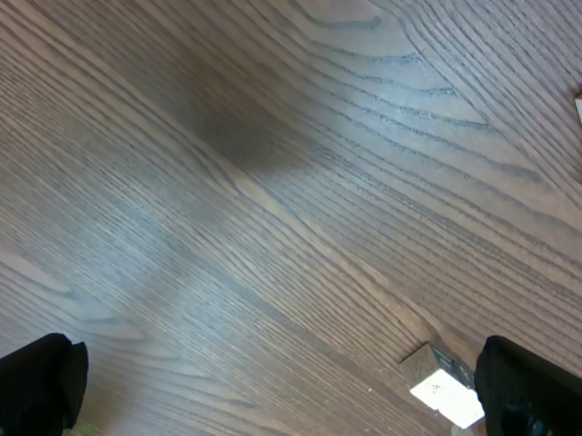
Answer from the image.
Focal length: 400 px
Query: Tell me how far into the scene the spot at pixel x=285, y=367 sits, measured from the camera. In cm, please. Answer in a sentence.
Result: The estimated depth of the spot at pixel x=285, y=367 from the camera is 32.5 cm.
Query: how far the spot at pixel x=285, y=367 from the spot at pixel x=274, y=196
In cm, please. Answer in a sentence.
Result: The estimated distance from the spot at pixel x=274, y=196 to the spot at pixel x=285, y=367 is 15.0 cm.
Query: Quick one: depth of the spot at pixel x=84, y=128 in cm? Answer in a sentence.
Result: Looking through the camera, the spot at pixel x=84, y=128 is about 24.7 cm away.
Query: Camera distance of the spot at pixel x=274, y=196 in cm? Answer in a sentence.
Result: From the lens, the spot at pixel x=274, y=196 is about 26.7 cm away.
Query: How much distance separates the camera from the spot at pixel x=24, y=108 in cm? Answer in a sentence.
Result: The camera sees the spot at pixel x=24, y=108 at a depth of 24.1 cm.
Query: How far is the spot at pixel x=24, y=108 from the spot at pixel x=84, y=128 in cm? Answer in a sentence.
Result: The distance of the spot at pixel x=24, y=108 from the spot at pixel x=84, y=128 is about 3.9 cm.
Query: Depth to the spot at pixel x=153, y=340, please. In cm, please. Answer in a sentence.
Result: The spot at pixel x=153, y=340 has a depth from the camera of 31.4 cm.
